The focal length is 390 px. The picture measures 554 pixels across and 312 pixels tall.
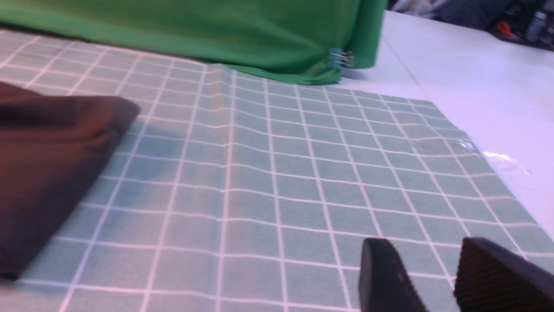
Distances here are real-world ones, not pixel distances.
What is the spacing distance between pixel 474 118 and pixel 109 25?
0.584 metres

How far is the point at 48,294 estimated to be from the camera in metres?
0.260

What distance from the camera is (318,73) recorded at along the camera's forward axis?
0.654 m

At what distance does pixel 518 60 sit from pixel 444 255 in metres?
0.744

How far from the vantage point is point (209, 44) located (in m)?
0.618

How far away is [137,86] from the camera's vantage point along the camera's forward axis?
0.527 m

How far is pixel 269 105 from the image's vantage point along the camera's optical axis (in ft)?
1.800

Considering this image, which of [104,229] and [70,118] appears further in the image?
[70,118]

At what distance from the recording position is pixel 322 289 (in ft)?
1.006

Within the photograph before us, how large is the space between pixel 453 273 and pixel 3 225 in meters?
0.365

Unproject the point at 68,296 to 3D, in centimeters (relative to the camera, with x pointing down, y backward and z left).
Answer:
(8.8, -26.1, 14.4)

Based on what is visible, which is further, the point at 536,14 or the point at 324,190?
the point at 536,14

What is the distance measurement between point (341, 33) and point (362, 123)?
16.4 cm

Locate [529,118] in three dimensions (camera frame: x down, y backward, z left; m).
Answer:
(-0.076, -0.661, -0.410)

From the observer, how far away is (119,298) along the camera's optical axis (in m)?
0.266

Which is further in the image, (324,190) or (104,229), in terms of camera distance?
(324,190)

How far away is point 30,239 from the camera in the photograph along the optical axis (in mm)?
288
